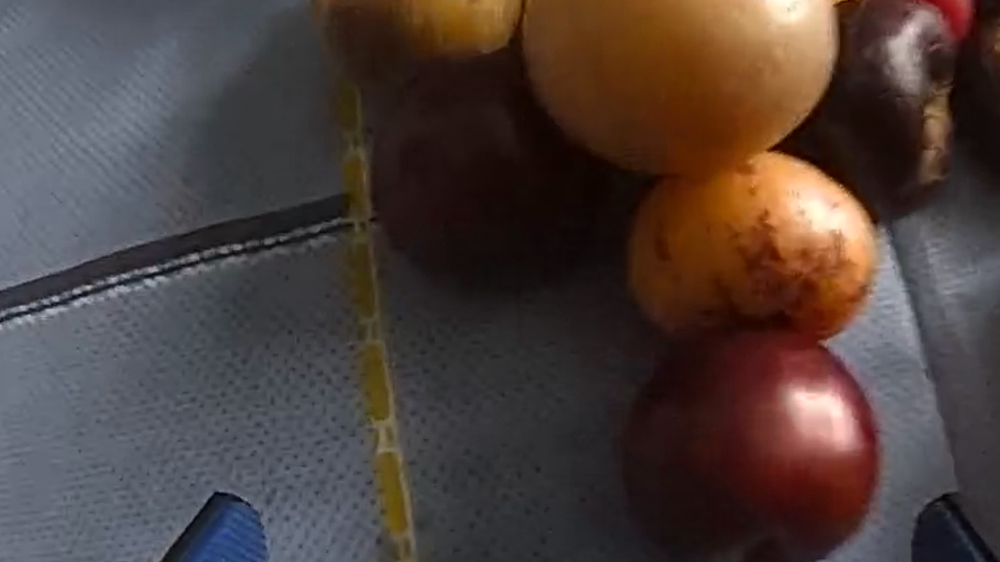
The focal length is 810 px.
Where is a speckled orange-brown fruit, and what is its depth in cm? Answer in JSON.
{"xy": [767, 241], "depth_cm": 11.6}
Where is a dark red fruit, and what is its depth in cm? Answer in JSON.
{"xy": [752, 443], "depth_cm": 10.9}
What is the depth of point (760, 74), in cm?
10.6
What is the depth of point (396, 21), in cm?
13.6
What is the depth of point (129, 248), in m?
0.153
